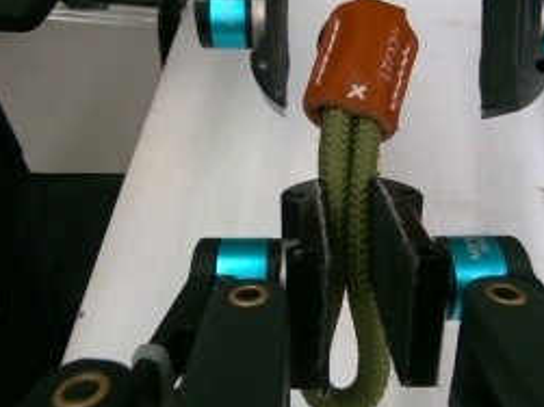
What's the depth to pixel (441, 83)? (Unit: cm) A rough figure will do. Depth: 33 centimeters.
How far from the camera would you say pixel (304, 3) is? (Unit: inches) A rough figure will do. The depth is 16 inches.
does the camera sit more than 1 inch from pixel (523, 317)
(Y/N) Y.
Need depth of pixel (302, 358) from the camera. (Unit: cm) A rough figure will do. Depth: 8 centimeters.
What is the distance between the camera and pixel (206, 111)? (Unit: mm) I'd say 331 millimeters.
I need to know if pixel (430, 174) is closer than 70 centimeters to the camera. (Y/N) Y.
